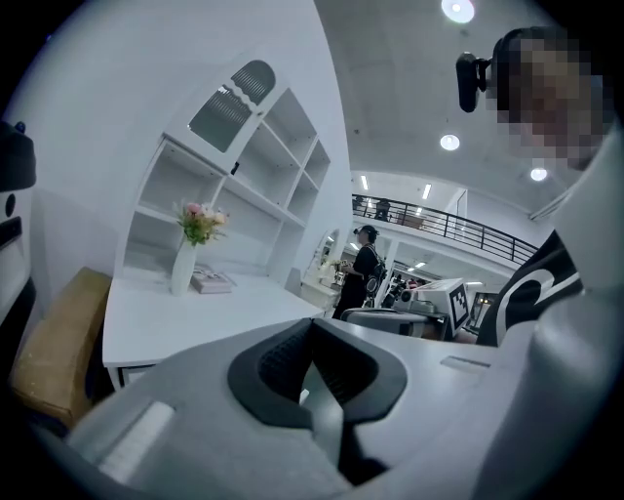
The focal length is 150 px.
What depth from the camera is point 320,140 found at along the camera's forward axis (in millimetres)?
1002

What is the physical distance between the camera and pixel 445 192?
4.24 meters

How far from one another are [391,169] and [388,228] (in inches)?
92.80

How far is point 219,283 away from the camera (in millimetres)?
633

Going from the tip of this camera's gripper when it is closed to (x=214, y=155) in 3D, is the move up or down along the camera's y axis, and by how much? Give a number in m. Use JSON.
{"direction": "up", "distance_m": 0.423}

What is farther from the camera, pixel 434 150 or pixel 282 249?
pixel 434 150

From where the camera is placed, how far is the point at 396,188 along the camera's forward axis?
5.05 metres

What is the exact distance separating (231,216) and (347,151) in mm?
2024

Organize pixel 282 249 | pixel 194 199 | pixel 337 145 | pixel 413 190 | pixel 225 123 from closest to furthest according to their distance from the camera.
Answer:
pixel 225 123 → pixel 194 199 → pixel 282 249 → pixel 337 145 → pixel 413 190

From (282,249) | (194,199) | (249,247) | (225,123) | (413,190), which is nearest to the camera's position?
(225,123)

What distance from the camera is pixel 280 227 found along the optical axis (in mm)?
1305

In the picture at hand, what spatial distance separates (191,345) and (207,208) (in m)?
0.42

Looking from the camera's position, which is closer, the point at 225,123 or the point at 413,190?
the point at 225,123

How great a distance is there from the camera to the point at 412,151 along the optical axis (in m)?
3.98

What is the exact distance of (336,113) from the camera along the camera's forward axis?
58.70 inches

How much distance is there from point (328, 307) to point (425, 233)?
4.14m

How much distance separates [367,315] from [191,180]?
3.032 ft

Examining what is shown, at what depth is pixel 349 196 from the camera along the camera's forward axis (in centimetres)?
254.7

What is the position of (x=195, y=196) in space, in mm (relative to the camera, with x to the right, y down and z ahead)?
(-624, -272, 638)

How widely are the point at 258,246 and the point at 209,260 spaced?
1.354 ft

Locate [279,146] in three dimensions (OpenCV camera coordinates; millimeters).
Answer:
(-201, -607, 772)

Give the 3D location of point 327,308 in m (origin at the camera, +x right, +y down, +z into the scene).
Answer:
(0.172, 0.723, 1.683)

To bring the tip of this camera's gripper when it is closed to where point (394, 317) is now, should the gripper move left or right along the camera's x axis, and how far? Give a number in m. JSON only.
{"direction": "right", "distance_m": 0.087}

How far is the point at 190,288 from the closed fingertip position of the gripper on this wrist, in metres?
0.68

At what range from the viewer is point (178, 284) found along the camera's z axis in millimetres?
422

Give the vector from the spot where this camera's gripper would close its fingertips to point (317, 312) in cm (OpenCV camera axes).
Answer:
(2.1, 36.2, 78.1)

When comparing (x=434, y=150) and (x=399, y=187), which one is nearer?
(x=434, y=150)
